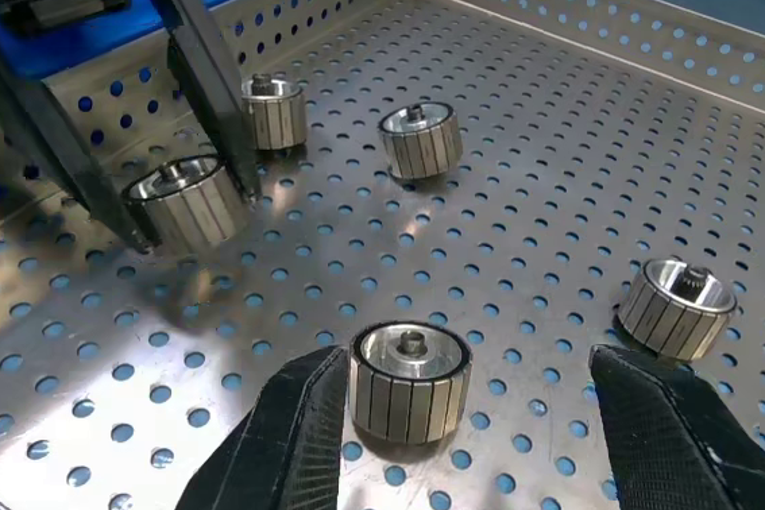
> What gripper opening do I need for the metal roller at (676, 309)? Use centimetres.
3.3
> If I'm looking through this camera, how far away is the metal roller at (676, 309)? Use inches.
7.2
